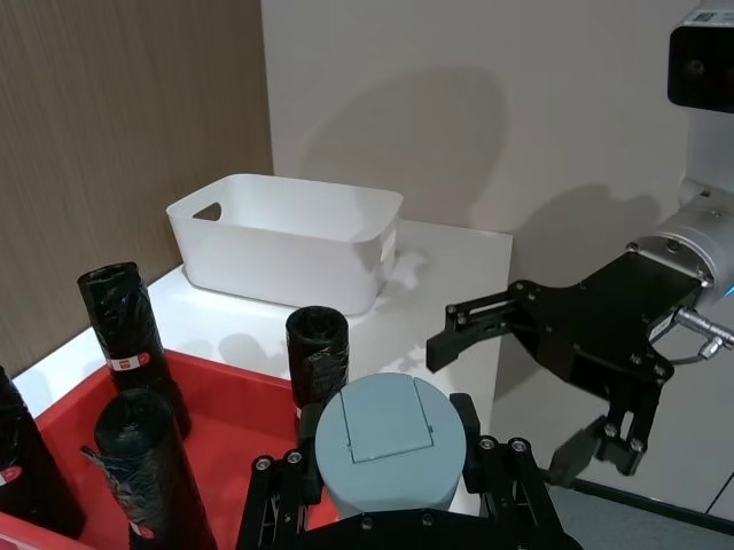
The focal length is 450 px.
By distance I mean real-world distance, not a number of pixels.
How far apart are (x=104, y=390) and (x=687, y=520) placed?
1.253 metres

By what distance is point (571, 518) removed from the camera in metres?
1.048

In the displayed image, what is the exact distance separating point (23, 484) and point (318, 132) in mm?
721

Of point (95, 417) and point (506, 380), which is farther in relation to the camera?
point (506, 380)

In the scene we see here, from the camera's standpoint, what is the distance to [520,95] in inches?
28.76

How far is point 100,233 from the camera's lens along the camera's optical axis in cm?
56.0

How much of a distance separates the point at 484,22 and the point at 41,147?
2.064 feet

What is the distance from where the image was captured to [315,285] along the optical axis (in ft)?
1.882

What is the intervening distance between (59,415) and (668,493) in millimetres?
1163

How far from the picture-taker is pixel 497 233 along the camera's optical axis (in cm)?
83.8

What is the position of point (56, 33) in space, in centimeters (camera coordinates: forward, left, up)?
(46.9, 32.7, 24.7)

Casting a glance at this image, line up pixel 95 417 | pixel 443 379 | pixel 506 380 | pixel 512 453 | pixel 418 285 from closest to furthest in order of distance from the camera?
1. pixel 512 453
2. pixel 95 417
3. pixel 443 379
4. pixel 418 285
5. pixel 506 380

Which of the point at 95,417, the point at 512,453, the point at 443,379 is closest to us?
the point at 512,453

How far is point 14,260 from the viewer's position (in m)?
0.464

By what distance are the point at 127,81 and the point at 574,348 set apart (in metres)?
0.597

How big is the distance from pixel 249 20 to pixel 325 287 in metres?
0.522

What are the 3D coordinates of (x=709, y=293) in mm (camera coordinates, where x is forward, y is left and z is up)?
(252, -192, -14)

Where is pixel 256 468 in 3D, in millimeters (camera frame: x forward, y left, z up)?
(152, 38, -67)

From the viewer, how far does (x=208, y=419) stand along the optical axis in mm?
431

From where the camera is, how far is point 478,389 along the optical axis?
476 millimetres

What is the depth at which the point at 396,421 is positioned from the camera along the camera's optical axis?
15.6cm

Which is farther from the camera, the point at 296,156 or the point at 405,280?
the point at 296,156

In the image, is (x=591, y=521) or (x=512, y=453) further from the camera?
(x=591, y=521)
